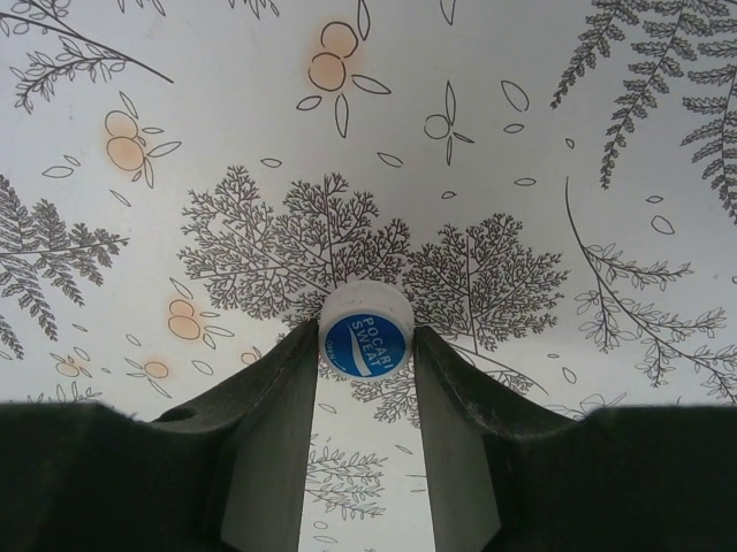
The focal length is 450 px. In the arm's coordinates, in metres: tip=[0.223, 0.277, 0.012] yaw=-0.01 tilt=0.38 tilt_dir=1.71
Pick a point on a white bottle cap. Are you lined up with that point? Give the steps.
White bottle cap: pixel (366, 316)
Where the gripper would land: (365, 332)
Offset right in the image ~ 0.002 m
Offset up in the image ~ 0.013 m
Image right, in the arm's axes = (cos(yaw), sin(yaw)) = (cos(-0.01), sin(-0.01)) = (1.000, -0.010)
Image up, in the arm's axes = (-sin(yaw), cos(yaw)) = (0.010, 1.000)
Move = offset right * image right + offset up * image up = 0.002 * (1.000, -0.010) + 0.013 * (0.010, 1.000) = (0.002, 0.013) m
Target = tip + move = (0.223, 0.277) + (0.002, 0.013) = (0.225, 0.290) m
Length of the move = sqrt(0.002**2 + 0.013**2) = 0.013 m
Lined up (within 0.02 m)? 0.013 < 0.02, so yes
